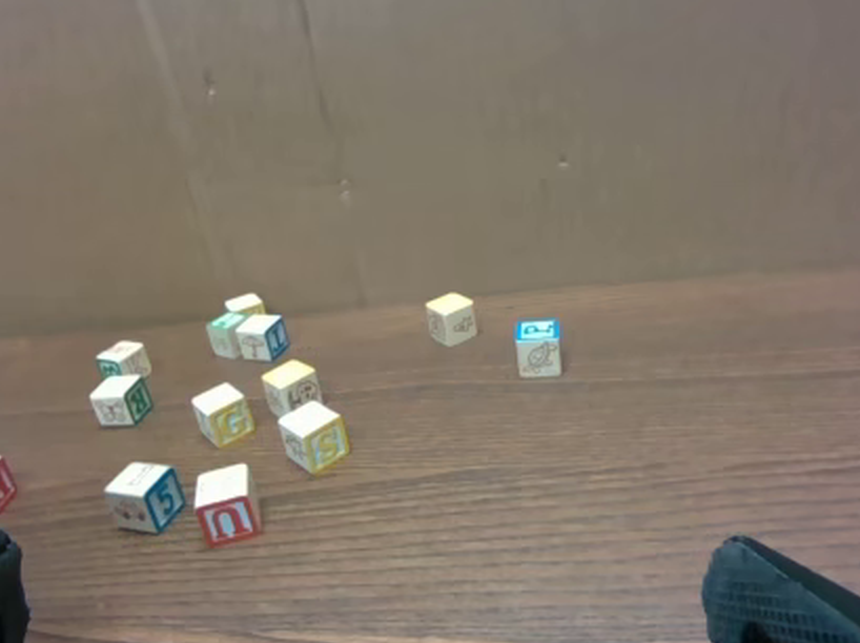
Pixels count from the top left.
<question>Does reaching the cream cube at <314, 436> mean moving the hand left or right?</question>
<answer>Left, that's it.</answer>
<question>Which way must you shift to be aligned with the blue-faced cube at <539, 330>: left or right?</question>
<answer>Easy: right.</answer>
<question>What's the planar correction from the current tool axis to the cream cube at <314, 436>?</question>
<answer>Go 1.7in to the left and 6.7in down.</answer>
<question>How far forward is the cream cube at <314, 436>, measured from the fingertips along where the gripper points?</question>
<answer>11.1in more.</answer>
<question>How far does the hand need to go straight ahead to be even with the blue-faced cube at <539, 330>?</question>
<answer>I'd say 14.4in.</answer>
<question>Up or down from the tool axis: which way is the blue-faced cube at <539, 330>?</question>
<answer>You'd move down.</answer>
